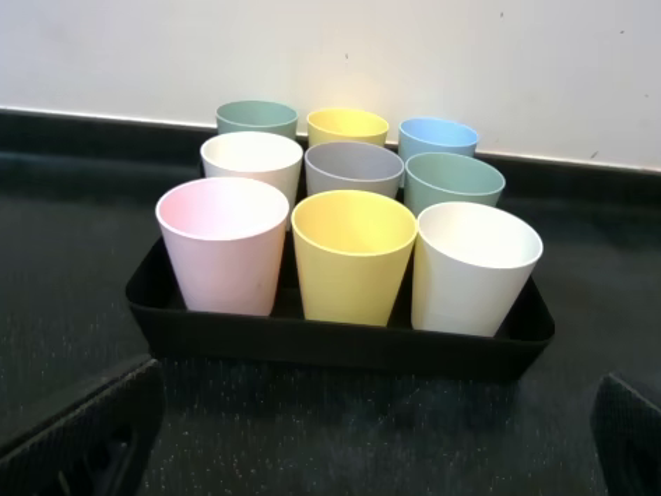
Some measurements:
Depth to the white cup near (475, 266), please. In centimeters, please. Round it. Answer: 24 centimeters
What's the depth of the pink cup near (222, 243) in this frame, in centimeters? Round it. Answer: 24 centimeters
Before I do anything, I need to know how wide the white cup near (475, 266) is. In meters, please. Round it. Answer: 0.06 meters
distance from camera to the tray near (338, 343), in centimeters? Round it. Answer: 27 centimeters
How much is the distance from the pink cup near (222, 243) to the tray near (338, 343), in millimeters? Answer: 89 millimeters
